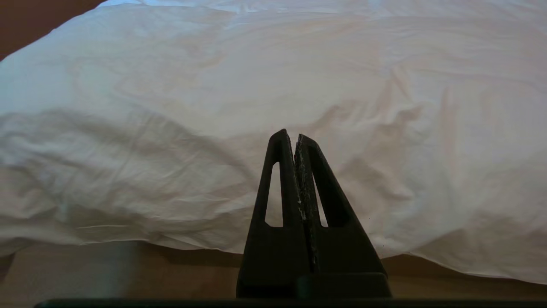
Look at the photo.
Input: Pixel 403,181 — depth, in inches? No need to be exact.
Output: Approx. 15 in
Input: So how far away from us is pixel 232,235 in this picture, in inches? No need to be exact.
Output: Approx. 17 in
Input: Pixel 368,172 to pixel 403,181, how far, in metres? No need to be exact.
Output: Approx. 0.05 m
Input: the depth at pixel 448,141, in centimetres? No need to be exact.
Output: Approx. 36 cm
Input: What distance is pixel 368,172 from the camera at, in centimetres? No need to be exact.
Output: Approx. 37 cm
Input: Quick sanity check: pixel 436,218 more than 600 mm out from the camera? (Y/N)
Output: N
